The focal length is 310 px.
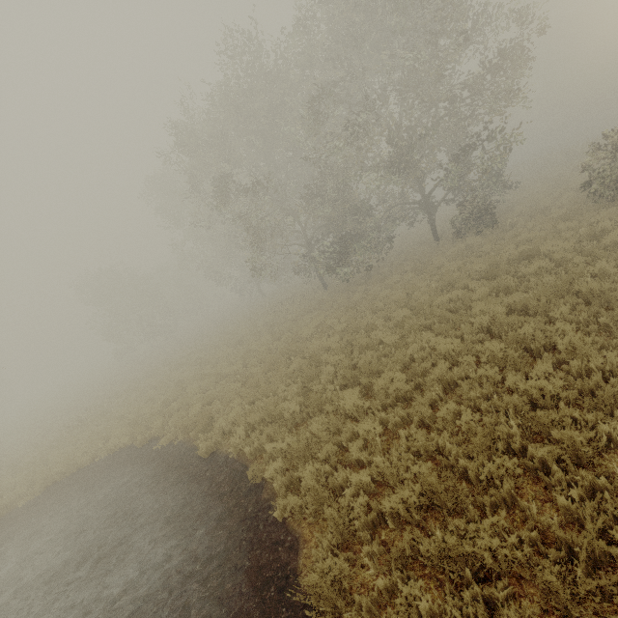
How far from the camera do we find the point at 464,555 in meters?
3.56

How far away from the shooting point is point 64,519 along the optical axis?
385 inches

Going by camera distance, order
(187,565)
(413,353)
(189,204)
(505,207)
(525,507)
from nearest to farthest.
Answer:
(525,507)
(187,565)
(413,353)
(505,207)
(189,204)

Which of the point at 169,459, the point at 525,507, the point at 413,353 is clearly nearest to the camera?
the point at 525,507

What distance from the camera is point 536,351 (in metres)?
6.68

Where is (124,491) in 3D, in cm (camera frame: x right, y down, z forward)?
(-576, 570, 962)

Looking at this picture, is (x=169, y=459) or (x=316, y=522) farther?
(x=169, y=459)

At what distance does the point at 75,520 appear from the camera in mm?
9328

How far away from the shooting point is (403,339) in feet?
33.1

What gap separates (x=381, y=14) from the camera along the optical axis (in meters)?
14.9

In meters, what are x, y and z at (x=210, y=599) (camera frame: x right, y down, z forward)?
(-1.60, 4.69, 4.99)

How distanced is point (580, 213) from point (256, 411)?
15.7 metres

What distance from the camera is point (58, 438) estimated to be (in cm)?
1850

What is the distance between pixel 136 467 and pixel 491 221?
69.5 ft

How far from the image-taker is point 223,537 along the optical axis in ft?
19.9

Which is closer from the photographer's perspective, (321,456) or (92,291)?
(321,456)

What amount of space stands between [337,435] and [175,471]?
544cm

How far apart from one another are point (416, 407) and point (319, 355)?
17.7 ft

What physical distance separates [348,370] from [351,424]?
2.15 metres

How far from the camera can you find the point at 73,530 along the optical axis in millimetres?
8867

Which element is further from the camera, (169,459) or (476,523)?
(169,459)
